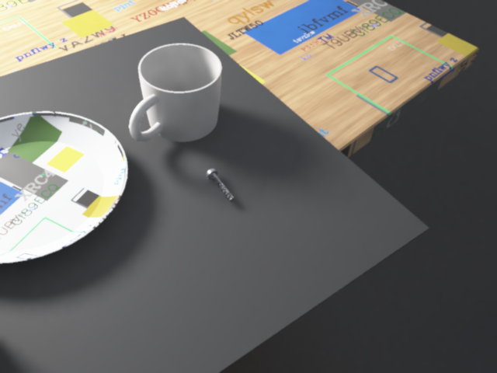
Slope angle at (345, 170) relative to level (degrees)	0
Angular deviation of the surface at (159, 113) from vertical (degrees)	4
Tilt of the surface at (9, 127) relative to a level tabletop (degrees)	40
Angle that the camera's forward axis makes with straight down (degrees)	42
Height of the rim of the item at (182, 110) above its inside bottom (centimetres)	6
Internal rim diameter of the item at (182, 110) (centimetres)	8
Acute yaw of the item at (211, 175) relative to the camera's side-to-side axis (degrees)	58
